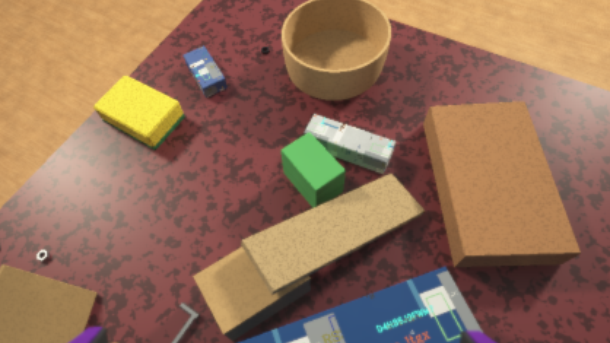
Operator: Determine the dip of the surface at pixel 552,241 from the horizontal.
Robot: 0°
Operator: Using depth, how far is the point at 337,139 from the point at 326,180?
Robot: 6.4 centimeters
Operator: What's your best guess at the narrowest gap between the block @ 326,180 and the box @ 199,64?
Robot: 13.8 centimeters
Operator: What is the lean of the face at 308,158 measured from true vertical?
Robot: 90°
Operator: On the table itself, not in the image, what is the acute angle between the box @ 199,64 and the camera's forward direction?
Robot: 28°
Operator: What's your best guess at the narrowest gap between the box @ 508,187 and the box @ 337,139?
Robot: 3.8 centimeters
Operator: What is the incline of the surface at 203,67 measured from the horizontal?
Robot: 1°
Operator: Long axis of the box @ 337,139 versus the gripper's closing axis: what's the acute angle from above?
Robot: 26°
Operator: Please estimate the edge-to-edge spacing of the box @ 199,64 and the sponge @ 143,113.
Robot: 3.4 centimeters
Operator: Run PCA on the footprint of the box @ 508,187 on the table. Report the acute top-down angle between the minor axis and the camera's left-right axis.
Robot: 0°
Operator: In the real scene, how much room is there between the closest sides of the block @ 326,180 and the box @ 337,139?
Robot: 1.0 centimeters
